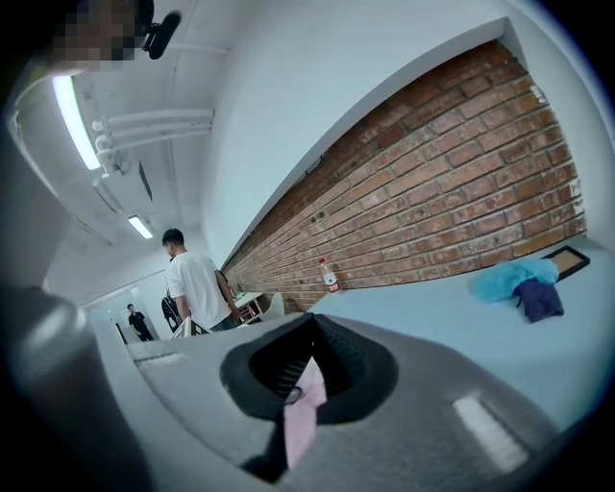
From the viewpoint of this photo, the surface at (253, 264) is 1.73 m away.
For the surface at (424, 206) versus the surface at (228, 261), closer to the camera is the surface at (424, 206).
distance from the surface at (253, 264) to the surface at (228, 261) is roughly 1.31 m
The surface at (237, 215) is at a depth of 1.23 m.
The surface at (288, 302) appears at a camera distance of 1.37 m.
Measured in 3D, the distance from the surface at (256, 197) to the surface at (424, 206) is 0.91 m.
